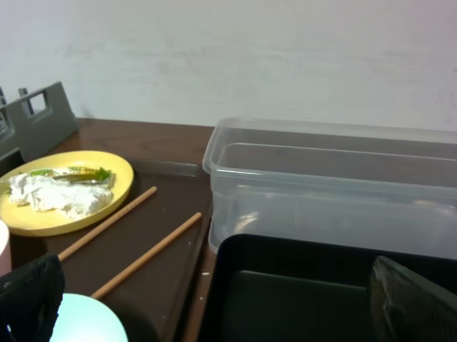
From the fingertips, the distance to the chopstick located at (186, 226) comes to 0.270 m.
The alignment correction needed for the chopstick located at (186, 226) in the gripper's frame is 0.031 m to the left and 0.139 m down.
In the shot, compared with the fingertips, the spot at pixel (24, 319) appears lower.
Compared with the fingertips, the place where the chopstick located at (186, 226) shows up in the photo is higher.
